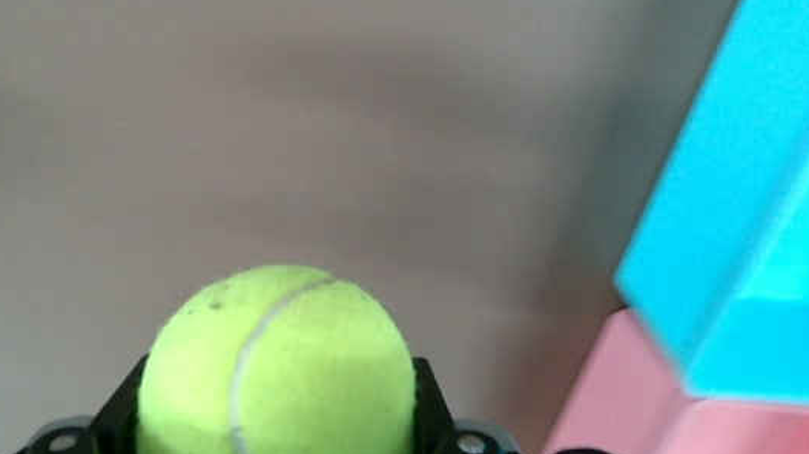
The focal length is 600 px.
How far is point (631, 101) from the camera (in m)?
0.379
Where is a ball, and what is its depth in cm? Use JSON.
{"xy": [277, 398], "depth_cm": 10.8}
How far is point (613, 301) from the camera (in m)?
0.447
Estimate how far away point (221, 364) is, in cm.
11.0
